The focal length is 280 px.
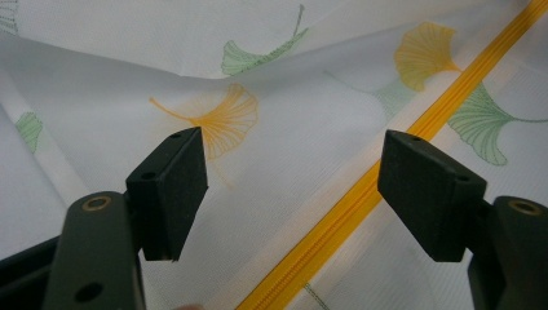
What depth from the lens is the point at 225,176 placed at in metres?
0.130

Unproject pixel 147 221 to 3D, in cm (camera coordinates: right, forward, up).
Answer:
(-3.3, 7.3, -1.7)

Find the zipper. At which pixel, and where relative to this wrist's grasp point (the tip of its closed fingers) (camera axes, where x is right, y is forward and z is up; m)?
(467, 84), offset (0.095, 0.037, 0.032)

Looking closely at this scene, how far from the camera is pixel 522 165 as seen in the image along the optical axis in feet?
0.405

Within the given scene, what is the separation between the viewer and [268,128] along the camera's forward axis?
0.141 meters

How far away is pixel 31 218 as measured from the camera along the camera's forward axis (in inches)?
4.97

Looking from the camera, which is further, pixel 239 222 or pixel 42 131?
pixel 42 131

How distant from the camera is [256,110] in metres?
0.146

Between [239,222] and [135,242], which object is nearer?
[135,242]

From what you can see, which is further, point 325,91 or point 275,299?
point 325,91

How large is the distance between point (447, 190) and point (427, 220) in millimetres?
12

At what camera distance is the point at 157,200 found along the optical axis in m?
0.071

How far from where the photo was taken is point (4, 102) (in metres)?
0.157

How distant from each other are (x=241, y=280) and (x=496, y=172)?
0.392 ft

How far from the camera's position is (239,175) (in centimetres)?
13.0

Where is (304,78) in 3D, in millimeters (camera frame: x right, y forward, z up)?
(16, 153, 42)

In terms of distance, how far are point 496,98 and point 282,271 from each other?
13.5 centimetres

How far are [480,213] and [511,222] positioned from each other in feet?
0.033
